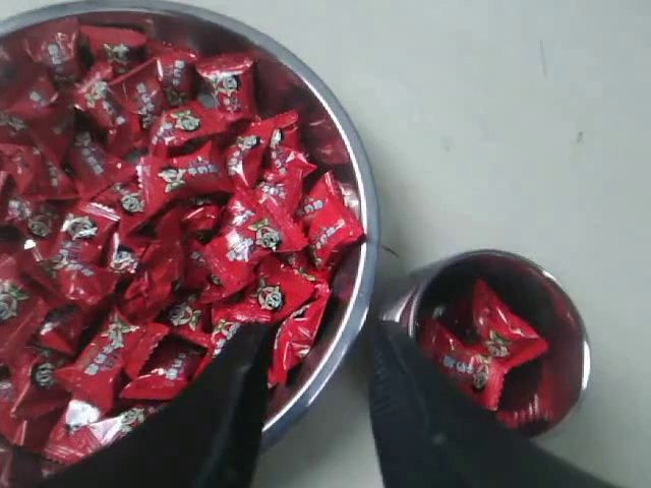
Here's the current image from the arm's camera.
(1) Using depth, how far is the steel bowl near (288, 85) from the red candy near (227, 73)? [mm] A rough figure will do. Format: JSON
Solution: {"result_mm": 33}
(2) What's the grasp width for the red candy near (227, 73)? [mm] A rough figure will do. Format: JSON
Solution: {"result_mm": 24}
